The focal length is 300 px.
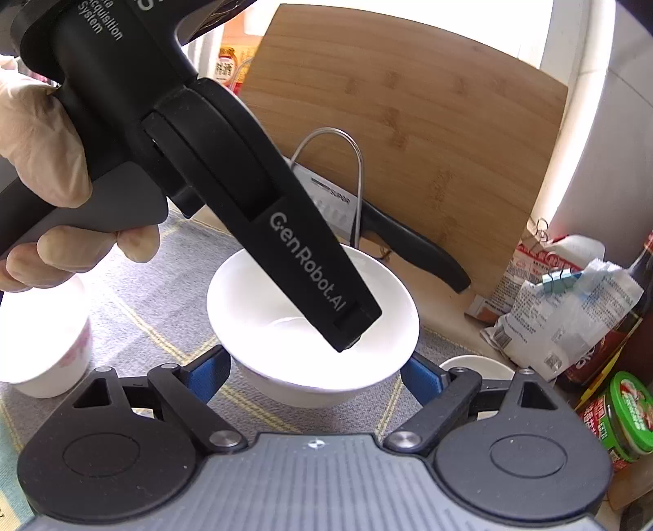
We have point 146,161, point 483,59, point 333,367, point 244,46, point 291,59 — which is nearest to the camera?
point 146,161

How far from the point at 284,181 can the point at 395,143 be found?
24.9cm

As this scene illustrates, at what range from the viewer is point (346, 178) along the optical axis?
288mm

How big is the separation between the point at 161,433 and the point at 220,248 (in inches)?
11.48

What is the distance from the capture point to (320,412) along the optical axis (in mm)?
203

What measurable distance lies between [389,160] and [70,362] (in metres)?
0.315

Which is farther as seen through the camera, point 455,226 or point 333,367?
point 455,226

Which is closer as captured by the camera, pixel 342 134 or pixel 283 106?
pixel 342 134

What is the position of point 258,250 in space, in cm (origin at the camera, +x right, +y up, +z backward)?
(-1.3, 0.7, -6.6)

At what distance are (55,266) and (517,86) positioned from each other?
36.8 centimetres

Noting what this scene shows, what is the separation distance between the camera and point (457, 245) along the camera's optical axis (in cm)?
26.8

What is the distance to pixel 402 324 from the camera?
14.8 centimetres

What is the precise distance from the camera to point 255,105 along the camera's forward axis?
0.308 m

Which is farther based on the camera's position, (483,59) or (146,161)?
(483,59)

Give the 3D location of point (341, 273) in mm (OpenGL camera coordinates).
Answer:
(6, 2, -74)

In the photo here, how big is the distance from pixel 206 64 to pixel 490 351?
491 millimetres

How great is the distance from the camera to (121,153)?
0.077 meters

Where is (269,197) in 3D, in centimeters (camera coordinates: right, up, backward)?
(-1.0, 1.8, -6.2)

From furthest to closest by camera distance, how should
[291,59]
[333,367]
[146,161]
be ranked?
[291,59]
[333,367]
[146,161]

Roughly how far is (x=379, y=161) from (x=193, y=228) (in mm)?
228

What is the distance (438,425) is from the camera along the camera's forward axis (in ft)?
0.201

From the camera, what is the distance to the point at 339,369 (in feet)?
0.497

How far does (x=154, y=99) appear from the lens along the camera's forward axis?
56mm
